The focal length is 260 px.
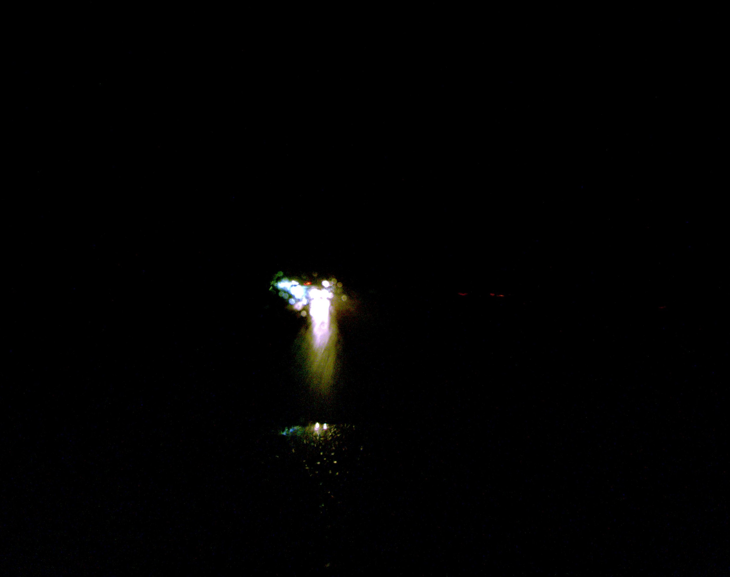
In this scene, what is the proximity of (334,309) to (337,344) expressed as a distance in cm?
1185

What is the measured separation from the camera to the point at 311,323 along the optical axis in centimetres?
1280

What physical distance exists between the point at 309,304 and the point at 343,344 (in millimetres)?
18222

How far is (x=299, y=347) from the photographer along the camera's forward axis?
7.64 meters

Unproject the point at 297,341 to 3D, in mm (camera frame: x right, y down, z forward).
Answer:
(-2269, 1662, 8438)

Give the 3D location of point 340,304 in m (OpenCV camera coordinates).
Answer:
(-2.37, 1.23, 23.37)

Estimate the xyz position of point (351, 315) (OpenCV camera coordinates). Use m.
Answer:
(-0.91, 1.44, 15.28)

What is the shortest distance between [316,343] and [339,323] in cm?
419

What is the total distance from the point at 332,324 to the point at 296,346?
4.30 m

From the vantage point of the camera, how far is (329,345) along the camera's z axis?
25.2 feet

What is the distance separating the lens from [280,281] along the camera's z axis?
3185 centimetres

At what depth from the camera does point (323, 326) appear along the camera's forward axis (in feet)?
37.2

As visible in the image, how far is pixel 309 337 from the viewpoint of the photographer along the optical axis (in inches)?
362

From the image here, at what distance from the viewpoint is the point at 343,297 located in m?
35.1

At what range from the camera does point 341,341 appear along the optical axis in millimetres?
8183

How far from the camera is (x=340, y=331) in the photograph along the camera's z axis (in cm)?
1017
